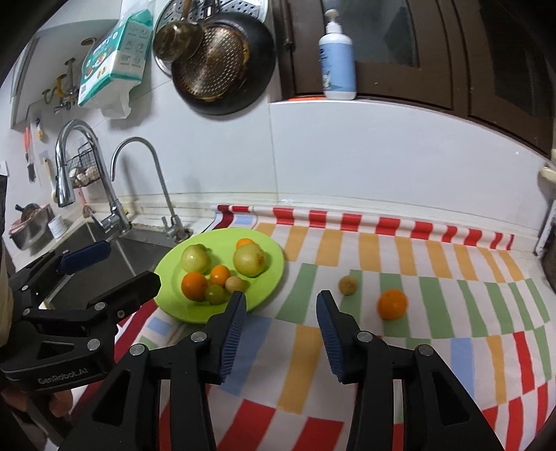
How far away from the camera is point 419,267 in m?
0.303

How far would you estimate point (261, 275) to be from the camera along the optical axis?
31.4 cm

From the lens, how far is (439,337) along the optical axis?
0.196m

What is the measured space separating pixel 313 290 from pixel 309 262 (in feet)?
0.202

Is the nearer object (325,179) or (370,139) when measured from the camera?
(370,139)

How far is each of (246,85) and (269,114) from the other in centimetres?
7.3

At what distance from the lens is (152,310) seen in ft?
0.889

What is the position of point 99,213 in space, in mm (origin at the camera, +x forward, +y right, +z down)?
(696, -808, -114)

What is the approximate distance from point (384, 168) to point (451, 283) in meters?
0.233

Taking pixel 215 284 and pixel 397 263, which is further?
pixel 397 263

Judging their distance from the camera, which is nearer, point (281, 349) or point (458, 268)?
point (281, 349)

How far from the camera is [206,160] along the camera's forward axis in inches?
17.30

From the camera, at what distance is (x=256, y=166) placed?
416mm

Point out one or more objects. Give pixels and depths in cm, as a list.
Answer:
- striped cloth (313, 375): 19.3 cm
- small brownish fruit (348, 285): 27.1 cm
- orange (392, 304): 22.3 cm

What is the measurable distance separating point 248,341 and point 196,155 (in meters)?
0.406

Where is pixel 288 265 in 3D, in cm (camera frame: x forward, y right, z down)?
(34.3, 1.1, 4.3)

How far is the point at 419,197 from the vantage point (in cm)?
34.5

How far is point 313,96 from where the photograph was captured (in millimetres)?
344
